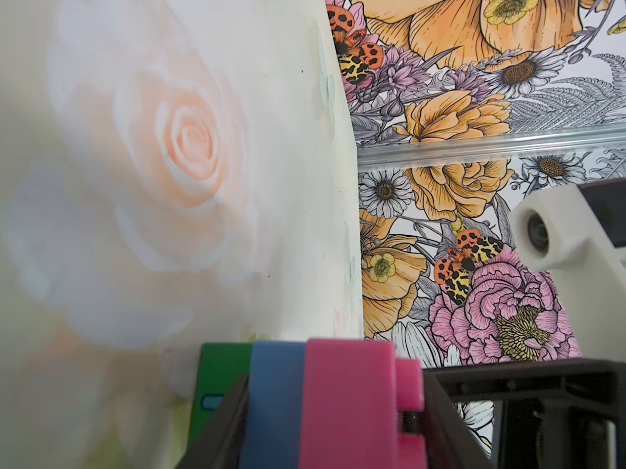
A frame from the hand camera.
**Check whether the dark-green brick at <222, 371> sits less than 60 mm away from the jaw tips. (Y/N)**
Y.

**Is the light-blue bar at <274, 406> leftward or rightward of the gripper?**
left

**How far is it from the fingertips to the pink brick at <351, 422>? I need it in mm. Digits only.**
34

